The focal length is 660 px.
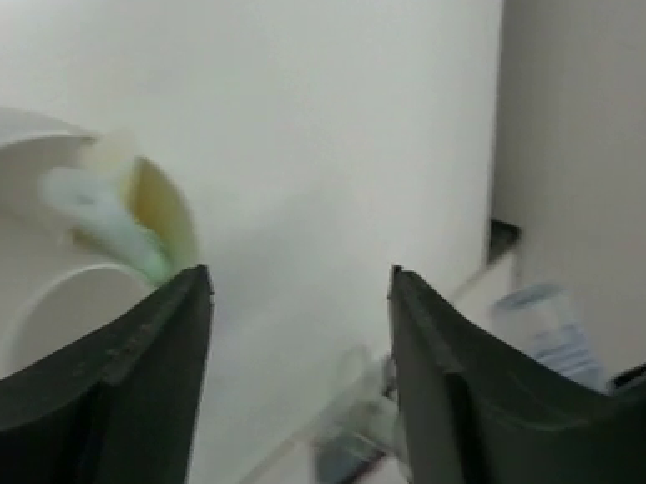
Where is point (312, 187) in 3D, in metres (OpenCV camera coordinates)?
(-0.008, -0.042, 0.500)

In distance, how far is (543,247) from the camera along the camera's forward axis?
830 millimetres

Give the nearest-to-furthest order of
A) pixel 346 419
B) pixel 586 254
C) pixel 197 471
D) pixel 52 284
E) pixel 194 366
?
pixel 194 366, pixel 52 284, pixel 197 471, pixel 346 419, pixel 586 254

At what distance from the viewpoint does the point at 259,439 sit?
1.800 feet

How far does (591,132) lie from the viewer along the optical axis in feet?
2.37

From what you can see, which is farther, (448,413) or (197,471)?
(197,471)

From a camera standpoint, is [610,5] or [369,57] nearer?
[369,57]

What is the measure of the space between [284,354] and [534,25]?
18.03 inches

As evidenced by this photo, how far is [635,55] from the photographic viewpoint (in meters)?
0.66

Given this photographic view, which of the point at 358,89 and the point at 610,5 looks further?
the point at 610,5

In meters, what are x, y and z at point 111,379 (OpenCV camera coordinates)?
(-0.027, 0.017, 0.084)

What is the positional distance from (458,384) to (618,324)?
0.81 m

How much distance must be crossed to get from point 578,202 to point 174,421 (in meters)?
0.74

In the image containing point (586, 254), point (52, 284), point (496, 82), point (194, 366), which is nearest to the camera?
point (194, 366)

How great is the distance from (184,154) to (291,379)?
242 millimetres

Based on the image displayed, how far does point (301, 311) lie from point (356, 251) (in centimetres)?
7.7

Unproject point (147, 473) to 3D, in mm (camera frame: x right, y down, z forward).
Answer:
(-26, 34, 99)

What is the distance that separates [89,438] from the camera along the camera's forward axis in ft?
0.25

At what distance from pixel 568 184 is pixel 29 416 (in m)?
0.78

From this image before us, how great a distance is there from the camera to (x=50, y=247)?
231 mm

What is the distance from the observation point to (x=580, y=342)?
24.6 centimetres

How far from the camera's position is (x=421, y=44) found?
55.5cm

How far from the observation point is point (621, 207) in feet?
2.42
